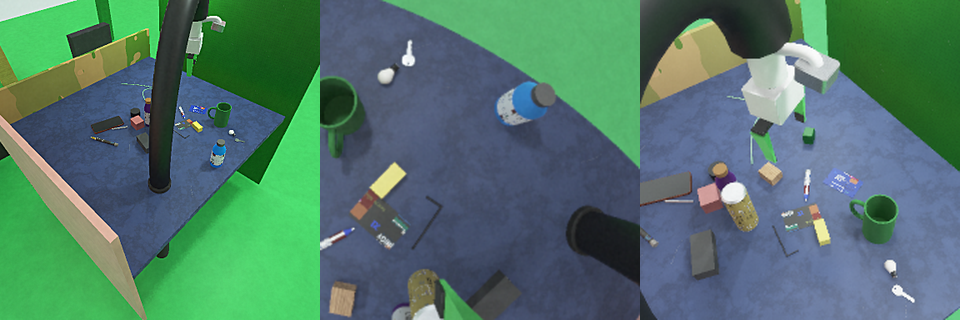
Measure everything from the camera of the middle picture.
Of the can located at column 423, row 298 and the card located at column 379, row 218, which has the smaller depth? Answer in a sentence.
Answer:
Pretty sure it's the can.
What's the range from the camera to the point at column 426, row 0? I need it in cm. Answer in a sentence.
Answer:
I'd say 116 centimetres.
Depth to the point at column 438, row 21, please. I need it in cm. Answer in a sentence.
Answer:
The camera is 117 centimetres from the point at column 438, row 21.
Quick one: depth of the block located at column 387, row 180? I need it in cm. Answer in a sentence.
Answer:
I'd say 40 centimetres.
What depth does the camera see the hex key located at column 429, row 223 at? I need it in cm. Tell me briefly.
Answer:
Approximately 44 centimetres.
